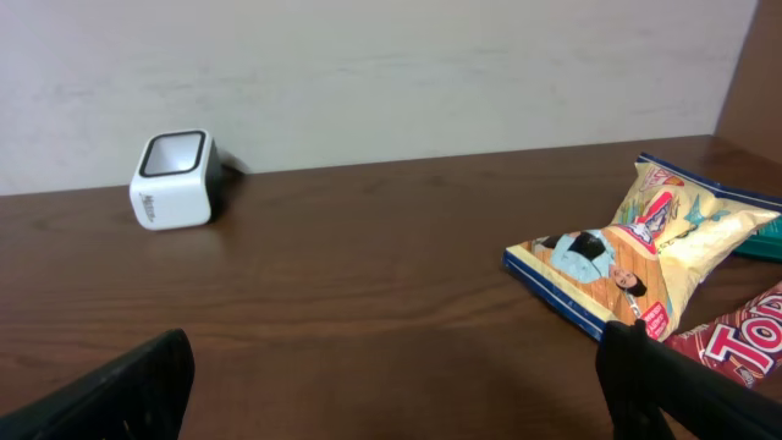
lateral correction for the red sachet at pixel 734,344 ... Right.
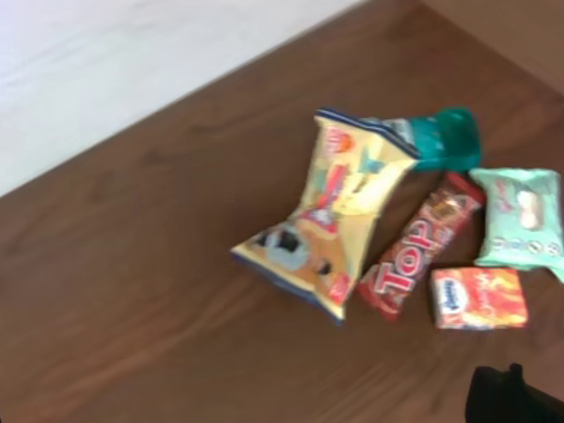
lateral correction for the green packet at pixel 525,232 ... Right.
